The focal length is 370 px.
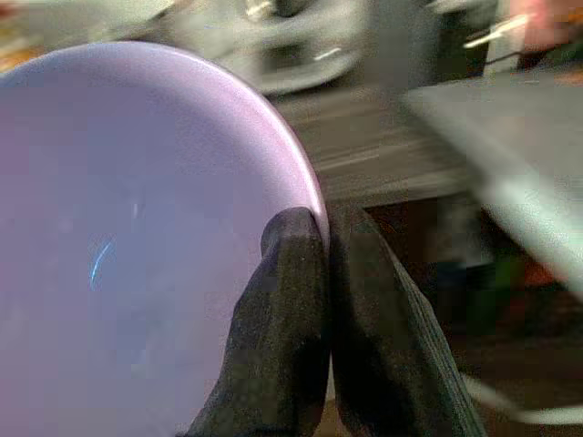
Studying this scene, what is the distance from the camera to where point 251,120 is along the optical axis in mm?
101

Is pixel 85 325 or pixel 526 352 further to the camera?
pixel 526 352

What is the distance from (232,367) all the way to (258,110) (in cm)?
6.3

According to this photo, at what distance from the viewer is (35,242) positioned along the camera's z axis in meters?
0.14

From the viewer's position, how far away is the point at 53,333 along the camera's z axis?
13.6 centimetres

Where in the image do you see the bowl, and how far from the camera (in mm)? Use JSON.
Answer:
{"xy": [137, 237], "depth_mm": 139}

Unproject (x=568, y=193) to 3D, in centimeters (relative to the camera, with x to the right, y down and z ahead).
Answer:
(23.7, -1.6, 31.7)

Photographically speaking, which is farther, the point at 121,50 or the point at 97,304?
the point at 97,304

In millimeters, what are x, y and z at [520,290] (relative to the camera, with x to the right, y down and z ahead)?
(501, 172, 811)

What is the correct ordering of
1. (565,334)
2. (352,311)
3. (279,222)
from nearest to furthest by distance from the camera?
1. (352,311)
2. (279,222)
3. (565,334)

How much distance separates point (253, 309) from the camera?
63mm

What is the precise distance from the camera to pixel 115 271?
0.14 m

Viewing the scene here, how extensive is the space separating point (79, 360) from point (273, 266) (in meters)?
0.11

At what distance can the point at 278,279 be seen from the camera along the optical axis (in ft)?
0.21

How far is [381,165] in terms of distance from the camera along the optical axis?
429 mm

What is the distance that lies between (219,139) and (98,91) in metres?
0.04

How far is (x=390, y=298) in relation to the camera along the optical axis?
0.06m

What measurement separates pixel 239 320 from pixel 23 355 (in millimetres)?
116
